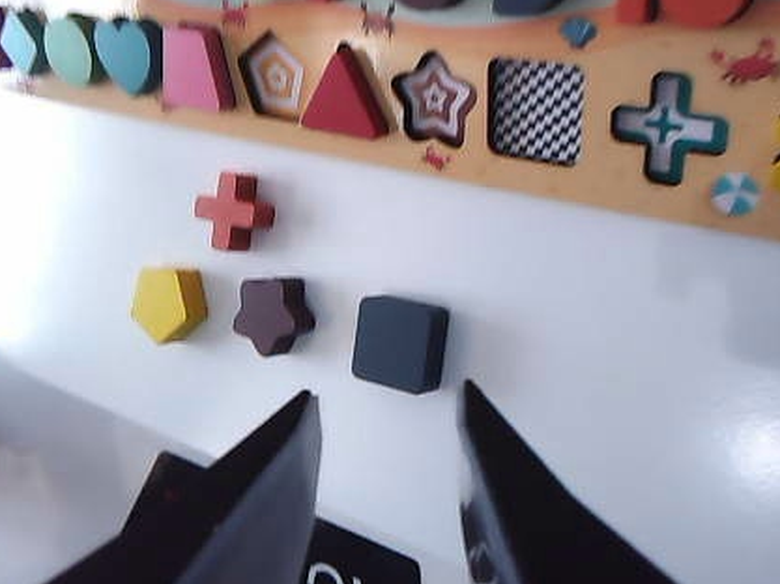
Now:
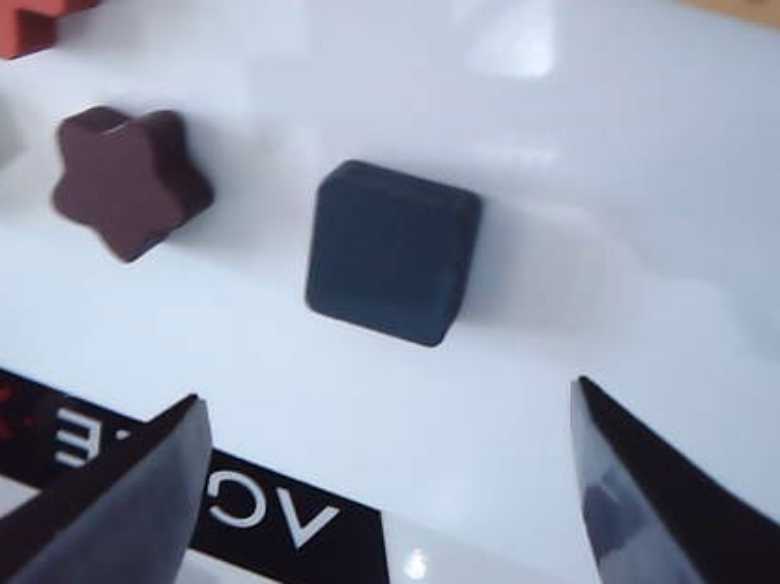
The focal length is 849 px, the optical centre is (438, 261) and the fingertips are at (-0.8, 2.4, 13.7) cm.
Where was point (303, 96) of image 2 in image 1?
[360, 263]
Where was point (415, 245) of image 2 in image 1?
[406, 329]
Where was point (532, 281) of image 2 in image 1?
[475, 358]
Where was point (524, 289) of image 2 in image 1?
[470, 360]
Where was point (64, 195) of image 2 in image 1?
[239, 321]
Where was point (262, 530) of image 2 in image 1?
out of view
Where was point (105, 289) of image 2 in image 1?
[253, 380]
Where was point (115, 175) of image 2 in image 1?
[265, 307]
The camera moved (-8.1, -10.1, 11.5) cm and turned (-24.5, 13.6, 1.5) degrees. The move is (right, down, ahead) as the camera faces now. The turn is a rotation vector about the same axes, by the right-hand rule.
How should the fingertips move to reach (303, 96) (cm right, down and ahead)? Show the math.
Match in image 1: (360, 263)
Lens distortion: small
Corrected for the turn = (360, 263) rotated by (24.5, -13.6, -1.5) degrees = (121, -131)
Shift in y = -131 - 96 = -227 px
Pixels from centre = -131 - 261 = -392 px
Depth = (focal length · move down - pixels from centre · move ahead) / shift = (849 · (-10.1) - (-392) · 11.5) / (-227) = (-8574.9 - (-4508)) / (-227) = -4066.9 / (-227) = 17.9 cm
Right of the camera = (x - centre x) · depth / focal length = (303 - 438) · 17.9 / 849 = -2.8 cm
Down from the camera = (y - centre y) · depth / focal length = (96 - 261) · 17.9 / 849 = -3.5 cm
Offset = (right, down, depth) - fingertips = (-2.8, -3.5, 17.9) - (-0.8, 2.4, 13.7) = (-2.0, -5.9, 4.2) cm
If I closed now, would that point be between the fingertips? no
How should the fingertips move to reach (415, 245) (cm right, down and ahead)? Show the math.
Match in image 1: (406, 329)
Lens distortion: small
Corrected for the turn = (406, 329) rotated by (24.5, -13.6, -1.5) degrees = (183, -50)
Shift in y = -50 - 245 = -295 px
Pixels from centre = -50 - 261 = -311 px
Depth = (focal length · move down - pixels from centre · move ahead) / shift = (849 · (-10.1) - (-311) · 11.5) / (-295) = (-8574.9 - (-3576.5)) / (-295) = -4998.4 / (-295) = 16.9 cm
Right of the camera = (x - centre x) · depth / focal length = (415 - 438) · 16.9 / 849 = -0.5 cm
Down from the camera = (y - centre y) · depth / focal length = (245 - 261) · 16.9 / 849 = -0.3 cm
Offset = (right, down, depth) - fingertips = (-0.5, -0.3, 16.9) - (-0.8, 2.4, 13.7) = (0.3, -2.7, 3.2) cm
If I closed now, would that point be between the fingertips? no
